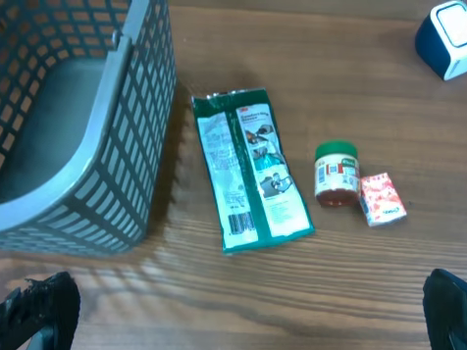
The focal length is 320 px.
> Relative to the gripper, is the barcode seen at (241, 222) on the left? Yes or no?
yes
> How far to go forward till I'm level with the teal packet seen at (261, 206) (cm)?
34.6 centimetres
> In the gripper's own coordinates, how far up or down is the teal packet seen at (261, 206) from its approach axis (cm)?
down by 18.2 centimetres
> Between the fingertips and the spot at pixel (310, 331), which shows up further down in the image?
the spot at pixel (310, 331)
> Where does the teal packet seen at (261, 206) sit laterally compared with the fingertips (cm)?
right by 0.4 centimetres
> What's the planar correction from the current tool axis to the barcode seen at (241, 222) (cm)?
left by 2.5 centimetres, down by 19.6 centimetres
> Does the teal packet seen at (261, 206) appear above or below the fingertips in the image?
above
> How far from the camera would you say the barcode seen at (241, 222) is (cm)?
47.3 centimetres
